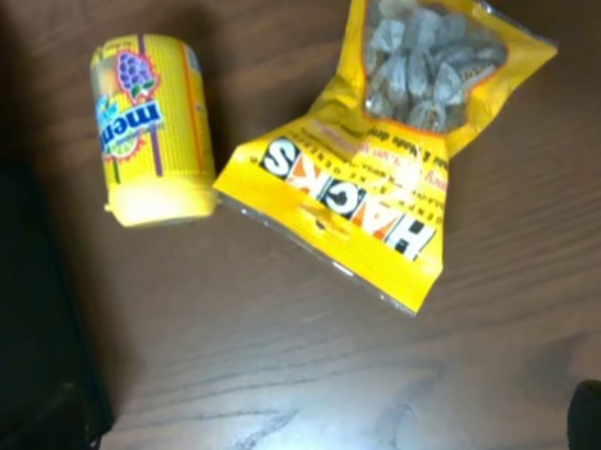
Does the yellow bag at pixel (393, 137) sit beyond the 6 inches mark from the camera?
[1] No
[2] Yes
2
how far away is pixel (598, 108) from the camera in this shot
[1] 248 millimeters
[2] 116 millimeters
1
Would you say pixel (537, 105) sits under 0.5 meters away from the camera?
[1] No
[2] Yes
2
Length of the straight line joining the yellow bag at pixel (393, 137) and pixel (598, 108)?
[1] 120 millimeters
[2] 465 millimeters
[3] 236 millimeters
1
